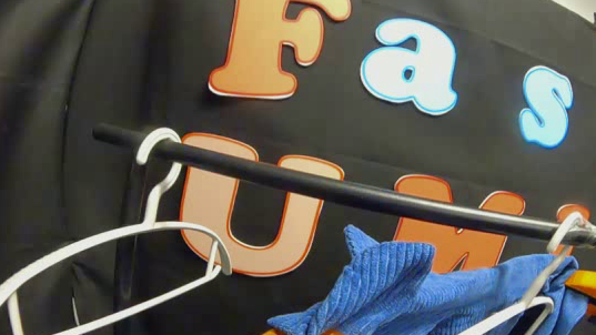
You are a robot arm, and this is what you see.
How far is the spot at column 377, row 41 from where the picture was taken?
679 mm.
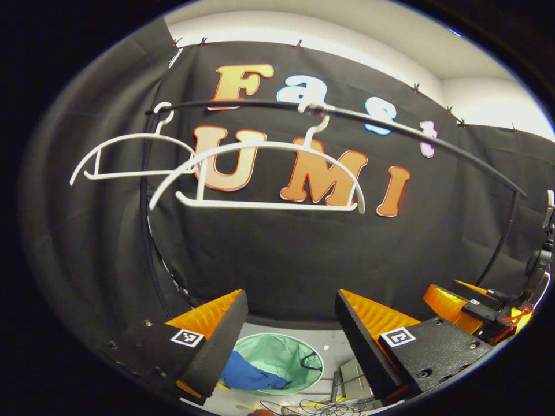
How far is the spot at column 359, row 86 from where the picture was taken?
505 mm.
